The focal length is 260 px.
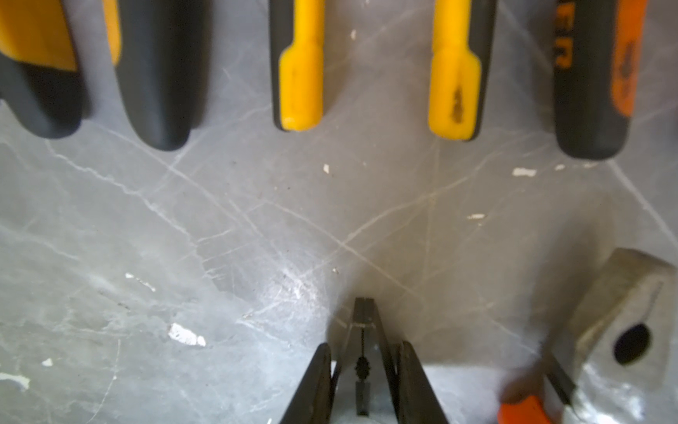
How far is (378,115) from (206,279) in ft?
0.263

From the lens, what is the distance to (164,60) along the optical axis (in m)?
0.065

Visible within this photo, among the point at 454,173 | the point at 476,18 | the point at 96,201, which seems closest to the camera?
the point at 476,18

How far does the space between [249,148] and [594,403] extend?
122mm

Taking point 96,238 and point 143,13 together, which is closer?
point 143,13

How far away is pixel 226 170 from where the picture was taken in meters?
0.086

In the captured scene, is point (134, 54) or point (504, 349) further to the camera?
point (504, 349)

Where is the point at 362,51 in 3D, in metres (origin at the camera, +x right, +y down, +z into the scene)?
(0.007, -0.040, 0.069)

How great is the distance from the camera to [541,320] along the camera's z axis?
0.271 feet

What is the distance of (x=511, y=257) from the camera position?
78 millimetres

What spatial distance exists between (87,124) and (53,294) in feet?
0.225

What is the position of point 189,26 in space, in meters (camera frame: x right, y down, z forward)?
(-0.036, -0.042, 0.066)

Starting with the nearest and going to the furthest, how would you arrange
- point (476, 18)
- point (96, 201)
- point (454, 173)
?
1. point (476, 18)
2. point (454, 173)
3. point (96, 201)

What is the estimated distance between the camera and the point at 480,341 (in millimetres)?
88

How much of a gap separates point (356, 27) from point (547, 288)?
93 millimetres

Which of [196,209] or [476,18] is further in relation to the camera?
[196,209]

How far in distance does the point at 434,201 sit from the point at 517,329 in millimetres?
52

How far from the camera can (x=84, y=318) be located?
0.372 feet

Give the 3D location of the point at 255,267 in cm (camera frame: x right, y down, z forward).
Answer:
(-2.9, 1.8, 9.4)

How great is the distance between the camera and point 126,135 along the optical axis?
88 millimetres

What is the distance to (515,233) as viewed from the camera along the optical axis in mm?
76

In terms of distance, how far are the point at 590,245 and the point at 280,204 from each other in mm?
96

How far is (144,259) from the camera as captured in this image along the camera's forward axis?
10.0 centimetres
